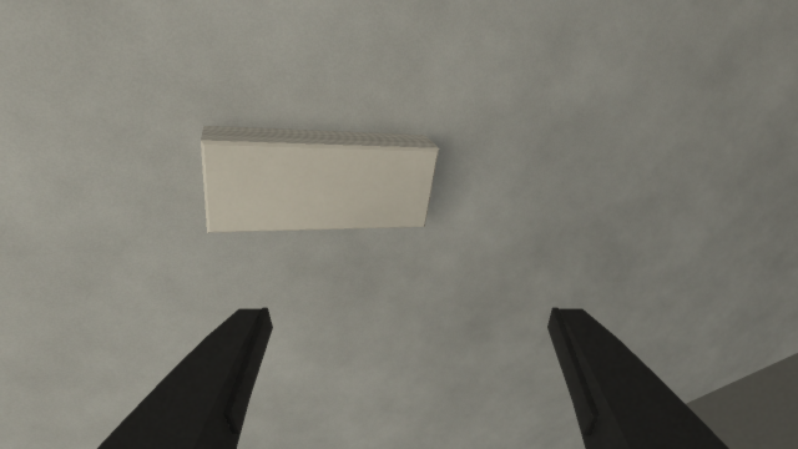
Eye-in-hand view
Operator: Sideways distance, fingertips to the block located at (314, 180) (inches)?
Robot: 1.6 in left
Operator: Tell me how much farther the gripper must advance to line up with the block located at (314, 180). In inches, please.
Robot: around 2.9 in
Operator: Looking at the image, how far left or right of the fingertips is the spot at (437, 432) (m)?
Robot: 0.024 m right
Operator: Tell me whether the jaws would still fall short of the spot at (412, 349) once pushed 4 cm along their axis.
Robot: yes
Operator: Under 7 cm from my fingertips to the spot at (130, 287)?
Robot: no
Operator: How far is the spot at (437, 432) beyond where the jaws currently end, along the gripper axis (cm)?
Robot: around 9.7 cm
